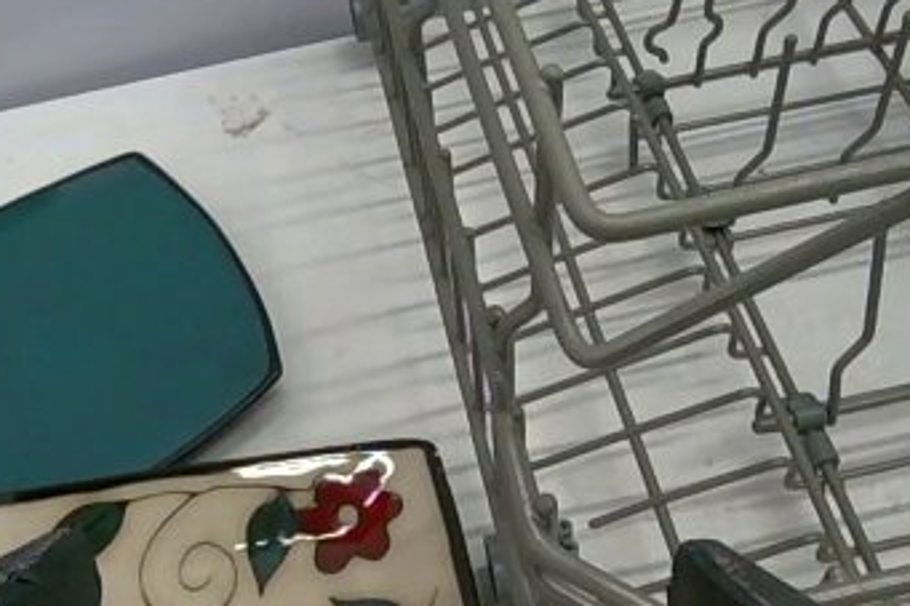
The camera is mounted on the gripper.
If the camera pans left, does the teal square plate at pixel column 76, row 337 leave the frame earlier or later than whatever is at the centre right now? Later.
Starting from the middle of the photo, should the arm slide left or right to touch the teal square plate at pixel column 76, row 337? Left.
